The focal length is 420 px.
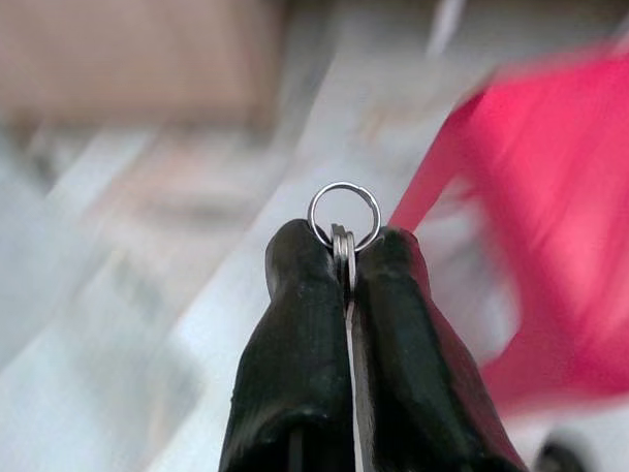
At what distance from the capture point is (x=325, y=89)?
918mm

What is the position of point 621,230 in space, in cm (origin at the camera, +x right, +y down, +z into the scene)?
(21.1, -0.4, 28.6)

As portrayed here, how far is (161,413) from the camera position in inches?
26.89

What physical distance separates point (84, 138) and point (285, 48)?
49.8cm

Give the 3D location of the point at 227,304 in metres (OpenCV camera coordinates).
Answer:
(-0.155, 0.122, 0.751)

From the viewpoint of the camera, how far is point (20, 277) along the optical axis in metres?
0.82

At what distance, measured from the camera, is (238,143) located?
88.1 centimetres

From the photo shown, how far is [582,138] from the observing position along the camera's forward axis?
321 mm

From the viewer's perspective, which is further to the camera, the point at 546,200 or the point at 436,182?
the point at 436,182

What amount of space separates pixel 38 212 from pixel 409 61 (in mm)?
858

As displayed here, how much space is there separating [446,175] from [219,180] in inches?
21.80

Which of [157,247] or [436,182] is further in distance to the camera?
[157,247]

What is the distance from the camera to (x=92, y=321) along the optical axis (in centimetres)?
76.4

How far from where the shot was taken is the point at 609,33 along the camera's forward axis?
91.1 cm

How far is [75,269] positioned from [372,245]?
0.87 metres

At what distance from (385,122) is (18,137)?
2.682 feet

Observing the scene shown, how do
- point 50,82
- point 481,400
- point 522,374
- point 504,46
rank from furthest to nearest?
1. point 504,46
2. point 50,82
3. point 522,374
4. point 481,400

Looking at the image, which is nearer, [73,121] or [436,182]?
[436,182]

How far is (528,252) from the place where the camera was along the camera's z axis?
11.61 inches

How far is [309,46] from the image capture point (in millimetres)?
974

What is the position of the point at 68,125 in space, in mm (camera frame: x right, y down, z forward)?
(-554, -250, 934)

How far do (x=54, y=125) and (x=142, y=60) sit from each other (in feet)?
1.19

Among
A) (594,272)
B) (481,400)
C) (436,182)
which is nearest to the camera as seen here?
(481,400)
